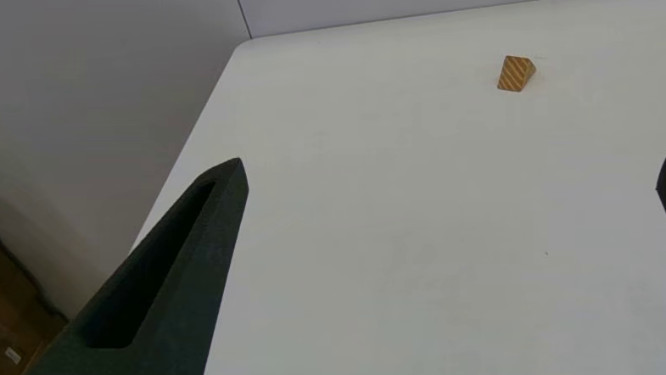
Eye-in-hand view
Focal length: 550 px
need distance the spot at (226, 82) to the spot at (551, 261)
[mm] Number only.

445

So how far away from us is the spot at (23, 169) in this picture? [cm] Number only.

101.8

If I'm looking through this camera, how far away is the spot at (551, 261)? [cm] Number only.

35.5

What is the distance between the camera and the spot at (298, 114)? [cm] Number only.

57.6

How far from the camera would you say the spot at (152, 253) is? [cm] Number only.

9.7

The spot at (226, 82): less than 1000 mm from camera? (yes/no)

Yes.

